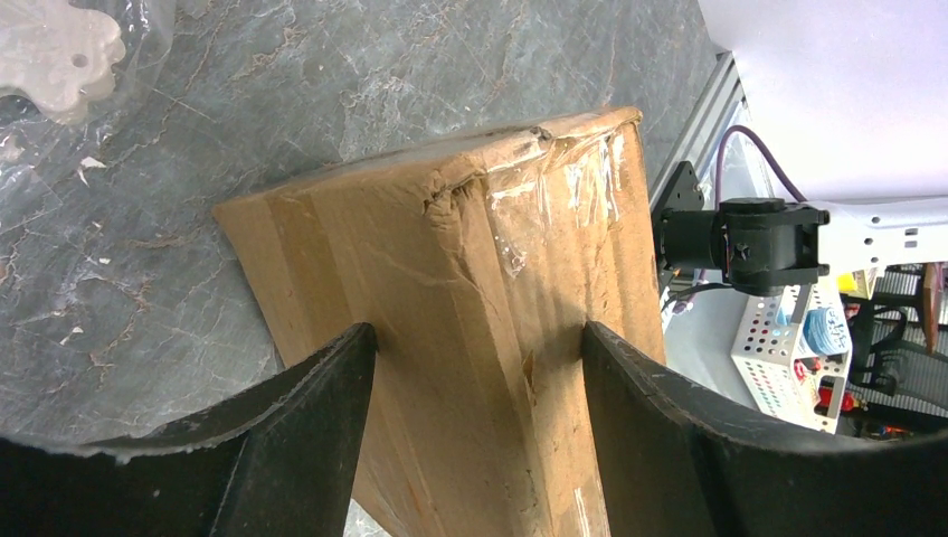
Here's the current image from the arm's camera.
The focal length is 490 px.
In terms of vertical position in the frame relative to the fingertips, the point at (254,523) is further down.
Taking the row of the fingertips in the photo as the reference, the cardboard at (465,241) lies above it.
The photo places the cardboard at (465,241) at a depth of 10.6 cm.
